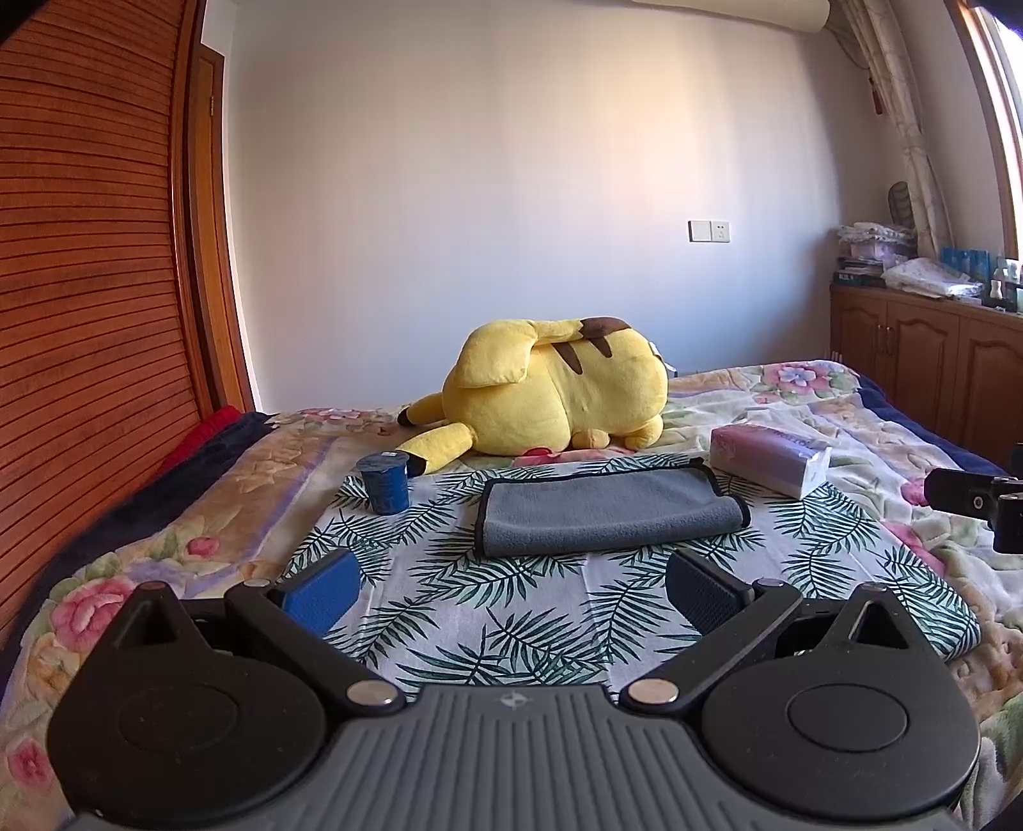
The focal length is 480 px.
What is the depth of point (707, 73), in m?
1.347
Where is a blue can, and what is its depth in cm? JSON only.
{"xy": [385, 472], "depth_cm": 55.8}
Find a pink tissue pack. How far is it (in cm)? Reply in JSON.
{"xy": [786, 463], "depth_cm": 51.6}
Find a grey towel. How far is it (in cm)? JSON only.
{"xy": [630, 509], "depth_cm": 52.4}
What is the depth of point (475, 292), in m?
1.697
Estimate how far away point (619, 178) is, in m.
1.533
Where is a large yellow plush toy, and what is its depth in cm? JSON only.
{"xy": [552, 385], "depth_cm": 76.3}
